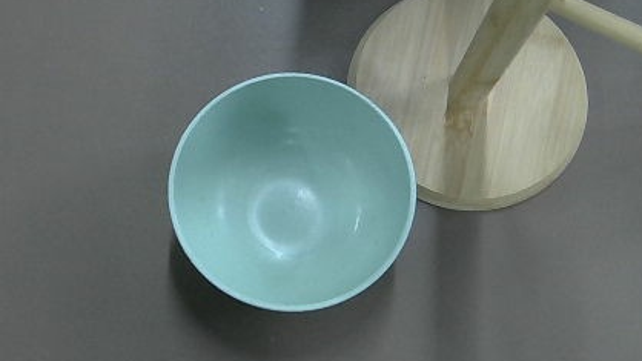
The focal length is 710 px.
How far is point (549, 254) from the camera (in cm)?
43.2
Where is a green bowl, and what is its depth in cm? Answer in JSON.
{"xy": [292, 188], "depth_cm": 43.6}
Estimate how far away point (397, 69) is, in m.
0.46
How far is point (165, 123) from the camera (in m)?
0.46
